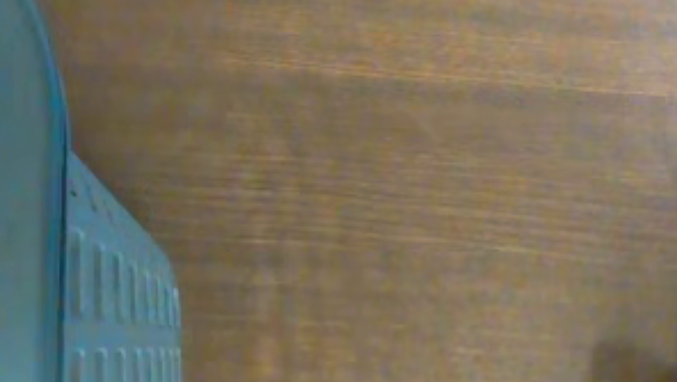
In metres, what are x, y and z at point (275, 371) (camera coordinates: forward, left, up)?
(0.424, 0.036, -0.104)

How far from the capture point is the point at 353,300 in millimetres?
430

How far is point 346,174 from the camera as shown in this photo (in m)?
0.45

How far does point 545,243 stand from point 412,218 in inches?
3.12

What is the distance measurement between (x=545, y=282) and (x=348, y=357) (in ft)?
0.40

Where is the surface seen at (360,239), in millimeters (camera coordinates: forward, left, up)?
(438, -13, -29)

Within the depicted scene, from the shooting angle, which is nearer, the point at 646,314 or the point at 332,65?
the point at 646,314

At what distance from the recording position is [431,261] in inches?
17.00

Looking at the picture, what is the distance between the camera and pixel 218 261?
1.445ft

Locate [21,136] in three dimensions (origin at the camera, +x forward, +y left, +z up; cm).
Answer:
(17.0, 7.1, 1.2)

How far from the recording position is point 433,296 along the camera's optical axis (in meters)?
0.43

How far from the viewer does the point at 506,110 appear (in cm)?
44.8

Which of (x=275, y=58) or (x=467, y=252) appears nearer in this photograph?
(x=467, y=252)

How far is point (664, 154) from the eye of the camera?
436 mm

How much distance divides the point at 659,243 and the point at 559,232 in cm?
5.9

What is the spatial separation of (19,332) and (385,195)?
298 millimetres

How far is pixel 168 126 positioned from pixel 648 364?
316 mm

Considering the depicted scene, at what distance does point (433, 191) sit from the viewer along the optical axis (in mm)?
441

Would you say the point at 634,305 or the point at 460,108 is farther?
the point at 460,108

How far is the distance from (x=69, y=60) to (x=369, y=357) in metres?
0.26

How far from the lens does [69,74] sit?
47.4 centimetres
